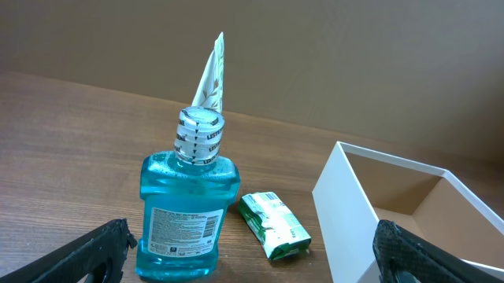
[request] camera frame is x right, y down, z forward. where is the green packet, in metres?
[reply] (0.026, 0.098, 0.300)
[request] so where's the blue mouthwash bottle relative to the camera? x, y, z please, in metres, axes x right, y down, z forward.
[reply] (-0.048, 0.043, 0.189)
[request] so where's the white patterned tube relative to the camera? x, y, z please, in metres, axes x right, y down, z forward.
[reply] (-0.042, -0.067, 0.256)
